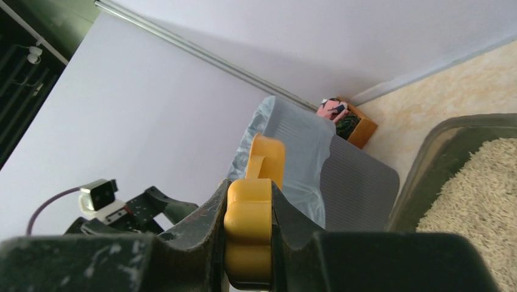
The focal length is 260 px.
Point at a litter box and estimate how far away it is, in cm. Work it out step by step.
Position in the image: (456, 137)
Endpoints: (393, 208), (496, 113)
Apparent size = sqrt((496 - 393)^2 + (208 - 113)^2) = 140 px
Real size ≈ 18.1 cm
Depth = focal length * real size / apparent size = 260 * 18.1 / 140 = 33.6 cm
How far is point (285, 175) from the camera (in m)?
0.438
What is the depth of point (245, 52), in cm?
89.5
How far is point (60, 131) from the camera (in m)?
0.867
